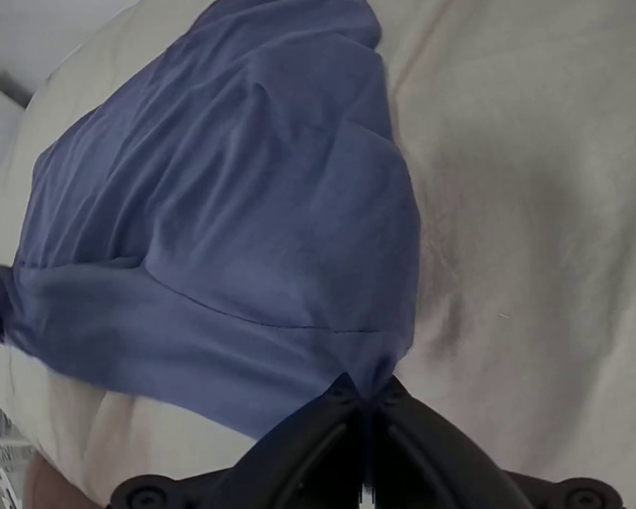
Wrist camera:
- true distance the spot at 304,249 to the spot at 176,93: 8.8 inches
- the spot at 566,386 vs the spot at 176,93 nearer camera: the spot at 566,386
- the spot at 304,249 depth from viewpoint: 7.2 inches
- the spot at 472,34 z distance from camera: 7.0 inches
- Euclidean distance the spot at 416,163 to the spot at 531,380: 5.6 inches
